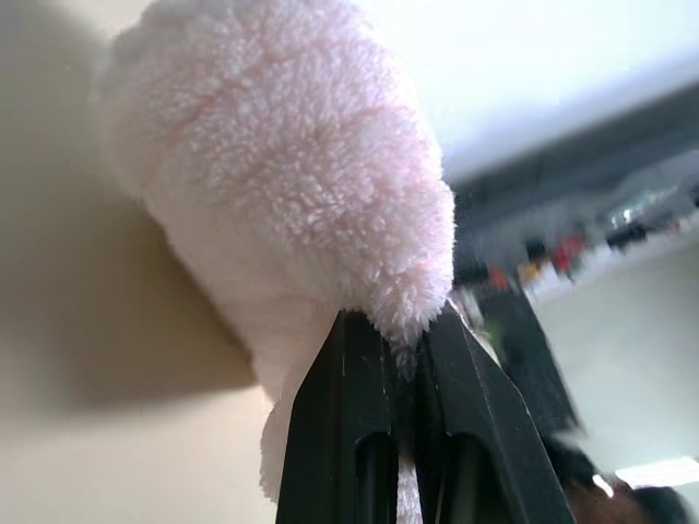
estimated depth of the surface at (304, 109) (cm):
7.5
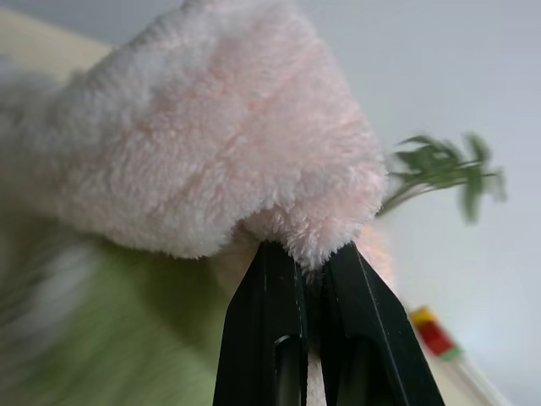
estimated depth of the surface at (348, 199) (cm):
7.2
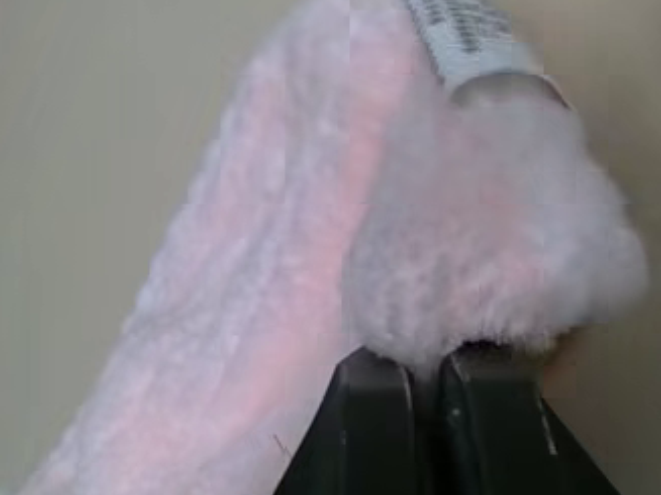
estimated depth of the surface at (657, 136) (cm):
9.2
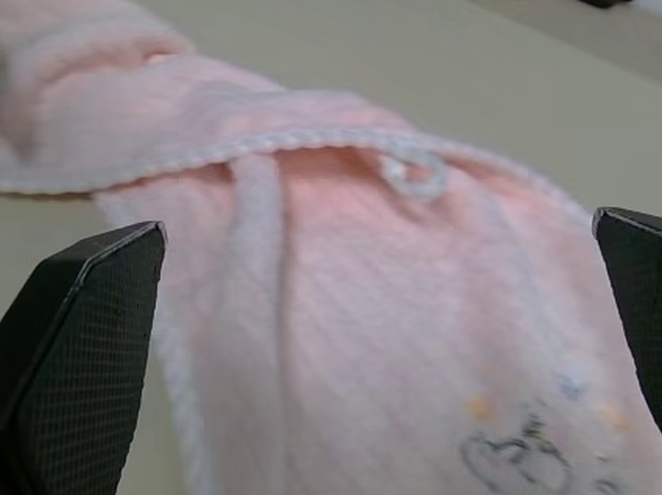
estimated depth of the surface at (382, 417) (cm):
19.5
